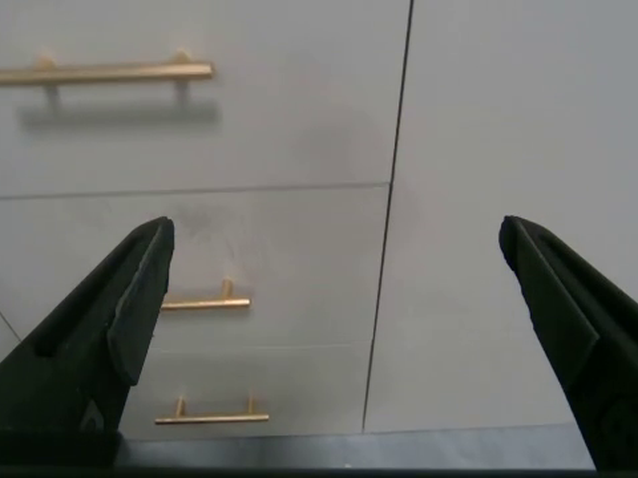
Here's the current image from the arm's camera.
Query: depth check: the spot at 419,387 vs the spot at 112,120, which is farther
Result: the spot at 419,387
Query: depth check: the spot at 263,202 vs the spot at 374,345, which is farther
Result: the spot at 374,345
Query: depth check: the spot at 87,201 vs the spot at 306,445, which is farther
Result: the spot at 306,445
